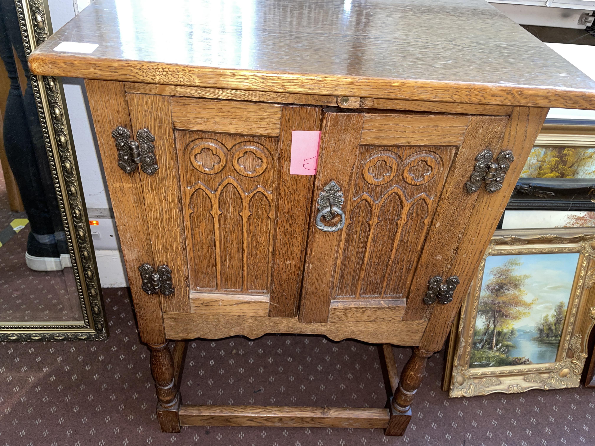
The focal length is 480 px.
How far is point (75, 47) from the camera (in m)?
0.854
